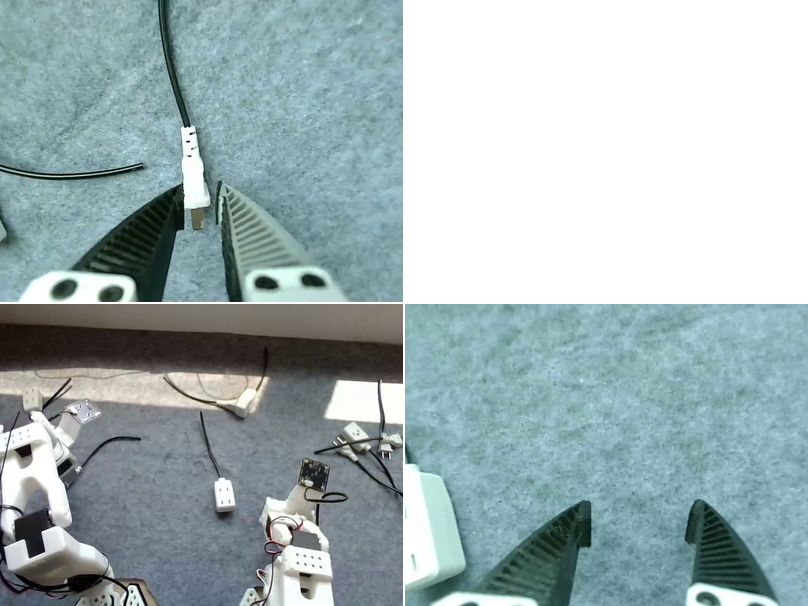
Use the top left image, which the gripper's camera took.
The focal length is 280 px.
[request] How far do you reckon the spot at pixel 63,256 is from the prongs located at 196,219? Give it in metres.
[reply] approx 0.096 metres
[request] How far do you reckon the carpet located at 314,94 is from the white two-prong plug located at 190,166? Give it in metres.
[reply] approx 0.070 metres
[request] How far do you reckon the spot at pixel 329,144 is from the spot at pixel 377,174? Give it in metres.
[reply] approx 0.032 metres
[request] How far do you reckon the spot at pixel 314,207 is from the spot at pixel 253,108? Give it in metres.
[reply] approx 0.068 metres
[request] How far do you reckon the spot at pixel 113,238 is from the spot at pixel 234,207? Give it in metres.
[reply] approx 0.046 metres
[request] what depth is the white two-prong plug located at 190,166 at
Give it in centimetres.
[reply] The white two-prong plug located at 190,166 sits about 14.6 centimetres away.
